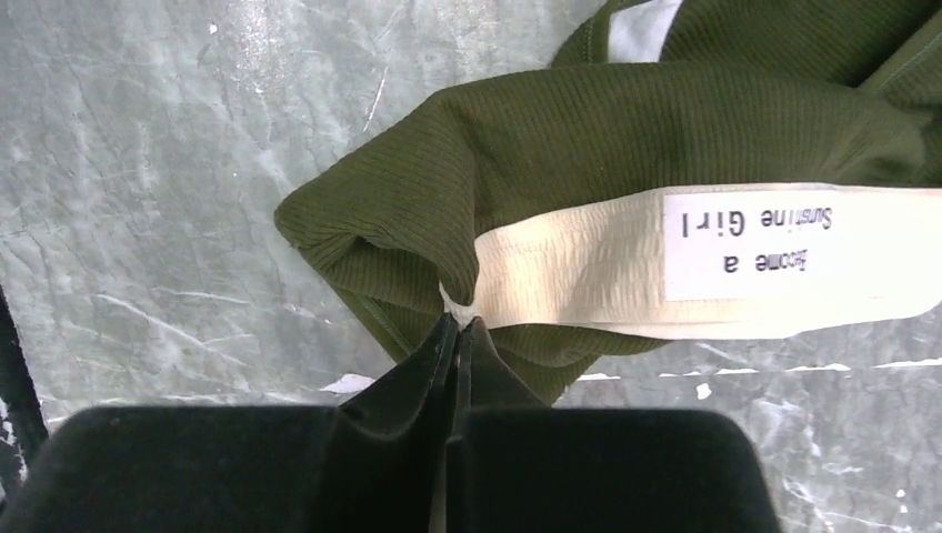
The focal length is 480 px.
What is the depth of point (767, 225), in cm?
12.7
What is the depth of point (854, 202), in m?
0.14
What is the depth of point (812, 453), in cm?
21.2
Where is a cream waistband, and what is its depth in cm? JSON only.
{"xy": [689, 261], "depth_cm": 12.6}
